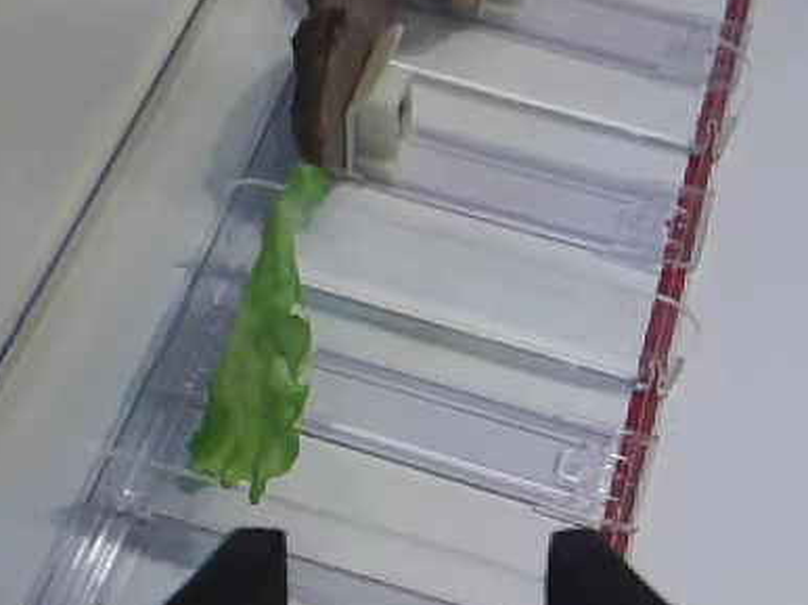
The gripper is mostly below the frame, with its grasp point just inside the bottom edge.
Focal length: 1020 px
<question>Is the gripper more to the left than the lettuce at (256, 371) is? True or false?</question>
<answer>False.</answer>
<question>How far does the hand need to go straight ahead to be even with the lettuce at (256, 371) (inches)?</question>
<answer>Roughly 7.0 inches.</answer>
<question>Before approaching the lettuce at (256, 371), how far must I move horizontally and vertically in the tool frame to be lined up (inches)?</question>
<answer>Left: 1.9 inches, down: 1.7 inches.</answer>
